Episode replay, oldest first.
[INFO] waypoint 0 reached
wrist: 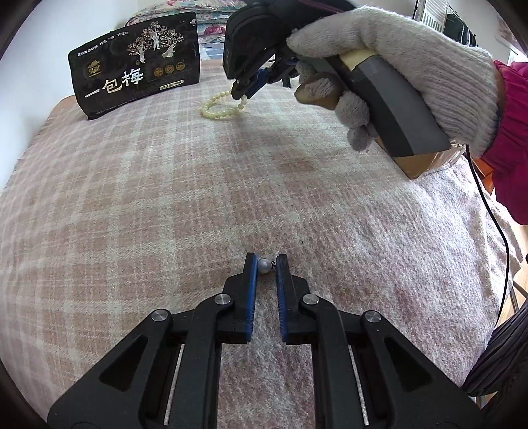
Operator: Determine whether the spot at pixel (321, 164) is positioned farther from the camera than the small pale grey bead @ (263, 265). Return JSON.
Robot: {"result": true}
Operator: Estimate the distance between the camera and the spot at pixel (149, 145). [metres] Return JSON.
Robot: {"result_m": 0.189}
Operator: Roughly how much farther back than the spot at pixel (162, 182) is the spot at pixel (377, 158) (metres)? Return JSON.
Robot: {"result_m": 0.049}
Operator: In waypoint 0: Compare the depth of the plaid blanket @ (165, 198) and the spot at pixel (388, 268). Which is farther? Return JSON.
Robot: {"result": "plaid blanket @ (165, 198)"}
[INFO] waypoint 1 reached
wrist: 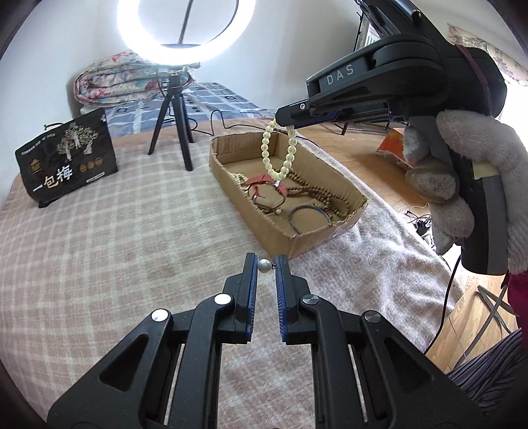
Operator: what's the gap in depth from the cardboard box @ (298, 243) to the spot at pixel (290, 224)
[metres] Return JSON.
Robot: {"result_m": 0.082}
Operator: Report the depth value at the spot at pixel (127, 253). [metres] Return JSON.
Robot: {"result_m": 0.224}
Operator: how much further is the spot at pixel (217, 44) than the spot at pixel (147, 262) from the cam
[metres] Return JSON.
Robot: {"result_m": 0.069}
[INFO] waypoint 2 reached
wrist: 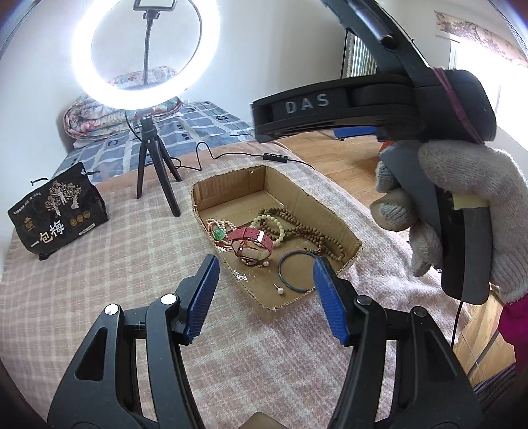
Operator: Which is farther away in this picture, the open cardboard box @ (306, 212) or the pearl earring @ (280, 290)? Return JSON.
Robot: {"result": "open cardboard box"}
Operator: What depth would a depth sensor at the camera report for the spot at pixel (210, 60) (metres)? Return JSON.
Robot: {"result_m": 0.286}
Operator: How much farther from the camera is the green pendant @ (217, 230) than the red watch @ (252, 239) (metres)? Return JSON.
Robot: {"result_m": 0.066}
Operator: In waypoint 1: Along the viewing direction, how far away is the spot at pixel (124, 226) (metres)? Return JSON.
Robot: {"result_m": 0.255}
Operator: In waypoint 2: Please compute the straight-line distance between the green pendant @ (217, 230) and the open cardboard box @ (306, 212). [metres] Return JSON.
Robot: {"result_m": 0.154}
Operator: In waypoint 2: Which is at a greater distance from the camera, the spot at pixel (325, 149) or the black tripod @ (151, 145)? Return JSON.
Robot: {"result": "spot at pixel (325, 149)"}
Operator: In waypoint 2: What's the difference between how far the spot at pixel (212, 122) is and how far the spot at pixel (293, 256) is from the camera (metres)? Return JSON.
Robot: {"result_m": 0.618}
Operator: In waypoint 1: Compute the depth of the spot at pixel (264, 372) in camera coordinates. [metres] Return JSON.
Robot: {"result_m": 0.154}
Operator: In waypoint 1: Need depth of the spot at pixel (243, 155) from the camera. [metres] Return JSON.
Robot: {"result_m": 0.419}
